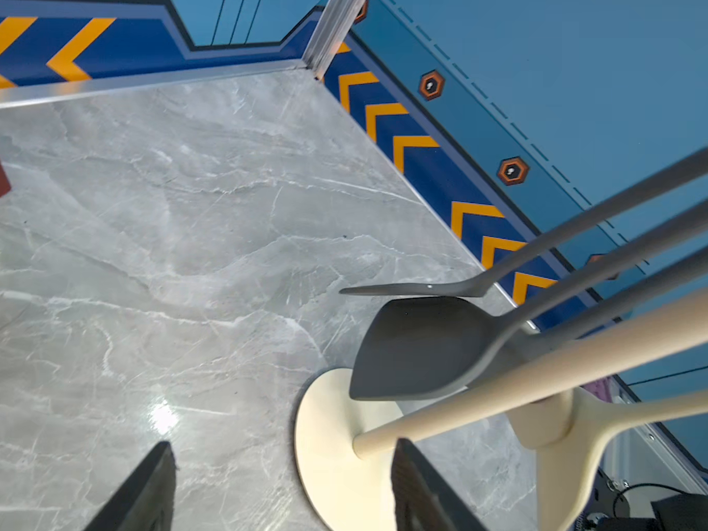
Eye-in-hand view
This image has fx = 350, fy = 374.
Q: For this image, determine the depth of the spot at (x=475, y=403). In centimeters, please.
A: It's about 25.0 cm away.
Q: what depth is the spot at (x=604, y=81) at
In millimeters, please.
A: Looks like 557 mm.
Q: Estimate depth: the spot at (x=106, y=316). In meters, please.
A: About 0.258 m from the camera.
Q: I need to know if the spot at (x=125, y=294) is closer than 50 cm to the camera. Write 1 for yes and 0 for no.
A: 1
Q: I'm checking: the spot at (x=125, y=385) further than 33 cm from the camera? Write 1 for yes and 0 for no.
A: 0
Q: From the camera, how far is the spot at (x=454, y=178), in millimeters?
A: Roughly 708 mm from the viewpoint.
